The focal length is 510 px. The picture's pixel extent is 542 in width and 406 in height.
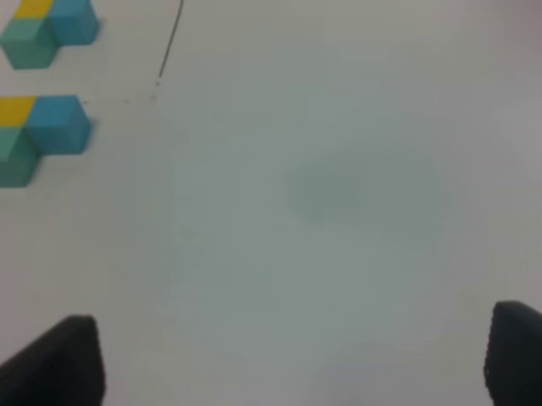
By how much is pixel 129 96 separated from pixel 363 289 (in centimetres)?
27.7

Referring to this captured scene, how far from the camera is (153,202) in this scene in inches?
15.69

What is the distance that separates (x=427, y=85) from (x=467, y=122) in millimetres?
55

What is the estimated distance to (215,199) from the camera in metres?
0.40

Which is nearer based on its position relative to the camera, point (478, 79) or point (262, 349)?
point (262, 349)

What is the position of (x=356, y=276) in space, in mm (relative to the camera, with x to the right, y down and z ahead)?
(57, 50, 354)

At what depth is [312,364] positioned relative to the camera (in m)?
0.32

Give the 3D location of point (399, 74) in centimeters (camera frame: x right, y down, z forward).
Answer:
(11.7, -12.0, 48.1)

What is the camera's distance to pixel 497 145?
0.42 m

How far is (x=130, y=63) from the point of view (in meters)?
0.50

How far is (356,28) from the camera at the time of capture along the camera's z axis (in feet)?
1.73

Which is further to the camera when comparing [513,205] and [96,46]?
[96,46]

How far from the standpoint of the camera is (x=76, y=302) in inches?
13.73

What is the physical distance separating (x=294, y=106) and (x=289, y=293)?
0.606ft

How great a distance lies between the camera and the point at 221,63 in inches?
19.63

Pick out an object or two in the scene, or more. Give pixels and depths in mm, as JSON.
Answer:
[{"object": "template", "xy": [47, 32], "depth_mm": 501}, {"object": "joined blocks", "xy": [41, 136], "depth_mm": 413}]

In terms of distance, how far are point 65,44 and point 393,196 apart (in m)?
0.36
